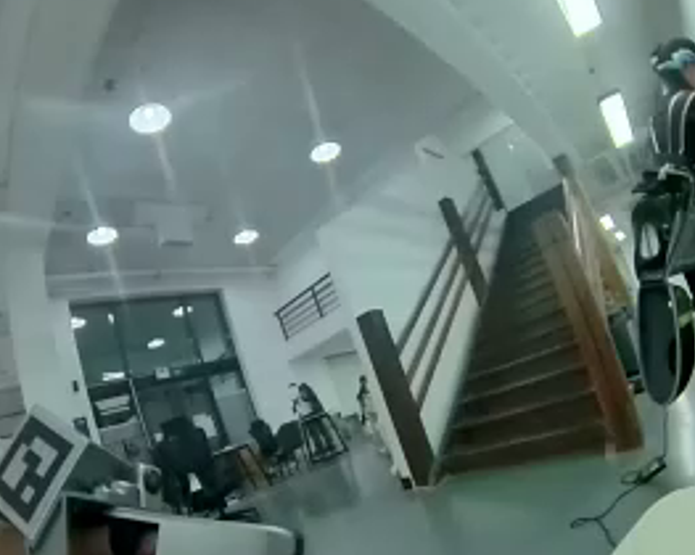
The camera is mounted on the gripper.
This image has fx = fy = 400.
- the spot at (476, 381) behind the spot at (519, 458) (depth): 0.94m
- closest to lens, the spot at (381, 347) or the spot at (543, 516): The spot at (543, 516)
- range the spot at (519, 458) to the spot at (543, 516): 0.88m
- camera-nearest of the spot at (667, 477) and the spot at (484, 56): The spot at (667, 477)
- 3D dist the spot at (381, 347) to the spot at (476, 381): 0.95m
